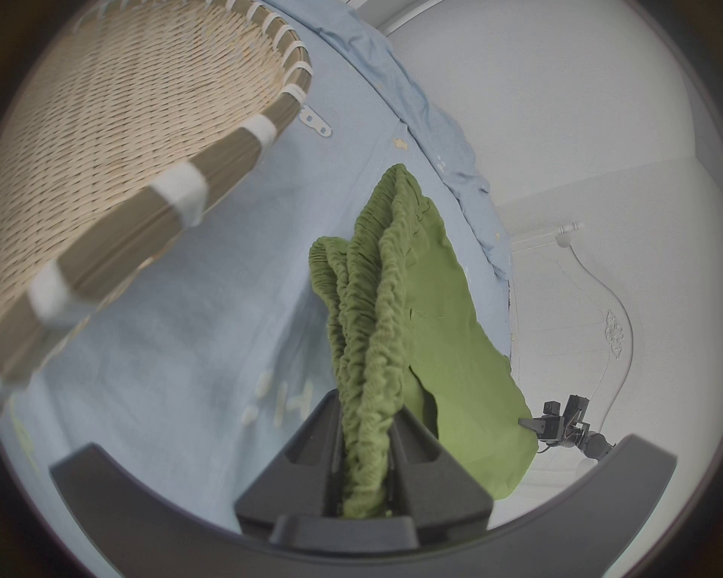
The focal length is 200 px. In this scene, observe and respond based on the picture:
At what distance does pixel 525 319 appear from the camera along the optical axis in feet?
2.783

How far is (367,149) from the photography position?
21.6 cm

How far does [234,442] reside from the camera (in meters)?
0.077

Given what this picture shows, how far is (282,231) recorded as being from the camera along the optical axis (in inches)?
4.84

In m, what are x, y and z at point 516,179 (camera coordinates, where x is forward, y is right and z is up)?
(1.150, 1.220, 0.863)

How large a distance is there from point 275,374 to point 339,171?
0.180m

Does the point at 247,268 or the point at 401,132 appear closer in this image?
the point at 247,268

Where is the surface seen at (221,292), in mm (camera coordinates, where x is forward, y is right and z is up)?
(91, -74, -2)

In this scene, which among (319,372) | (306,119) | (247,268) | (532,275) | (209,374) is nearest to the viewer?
(209,374)

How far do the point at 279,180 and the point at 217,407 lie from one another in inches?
5.93

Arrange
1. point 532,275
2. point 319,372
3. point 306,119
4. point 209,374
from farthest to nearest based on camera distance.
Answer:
point 532,275, point 306,119, point 319,372, point 209,374

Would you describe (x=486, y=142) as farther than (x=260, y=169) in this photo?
Yes

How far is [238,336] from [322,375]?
0.061 m

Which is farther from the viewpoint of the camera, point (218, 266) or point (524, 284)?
point (524, 284)

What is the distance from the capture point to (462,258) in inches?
15.71

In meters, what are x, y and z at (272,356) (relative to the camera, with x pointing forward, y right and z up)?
(0.103, -0.051, -0.039)

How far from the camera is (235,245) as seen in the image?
100mm

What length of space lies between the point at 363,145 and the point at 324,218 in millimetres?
143

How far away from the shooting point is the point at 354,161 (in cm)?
19.2

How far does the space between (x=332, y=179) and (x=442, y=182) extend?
1.258 ft

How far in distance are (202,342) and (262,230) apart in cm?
7.4

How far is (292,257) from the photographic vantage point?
124 mm

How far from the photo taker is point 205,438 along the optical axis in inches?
2.68
